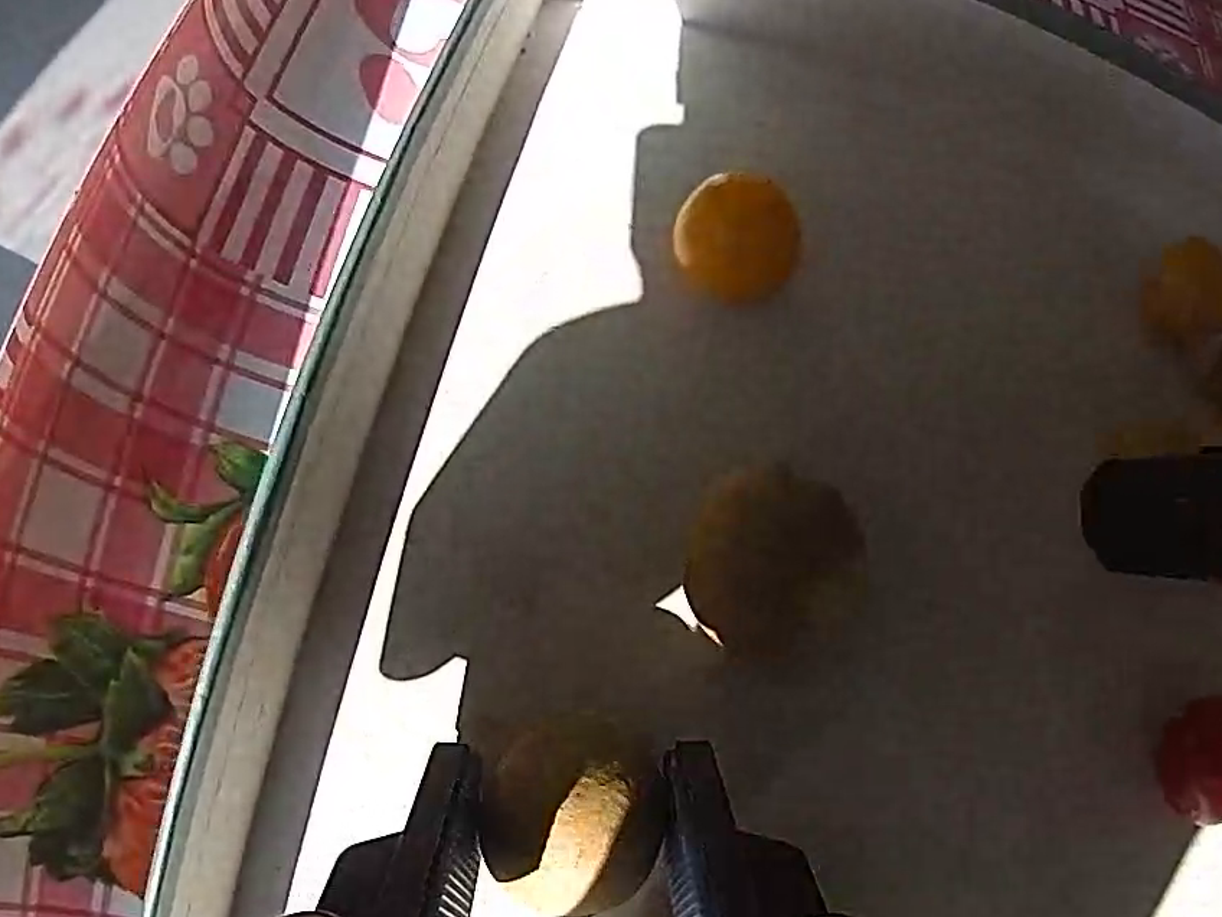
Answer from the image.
(1) Scanning the photo from the right edge inward, does the large dull-yellow fruit at column 775, row 557 show up later than the tan-brown round fruit at column 565, row 826?
(A) yes
(B) no
Solution: (B)
(2) From the camera's viewpoint, on which side of the tan-brown round fruit at column 565, row 826 is the large dull-yellow fruit at column 775, row 557 not located: left or right?
(A) left
(B) right
Solution: (A)
(3) Suppose someone pokes the shallow white rectangular tray at column 264, row 710 so it slides right in the picture; does it go toward the centre or away from the centre of the frame?
(A) away from the centre
(B) toward the centre
Solution: (B)
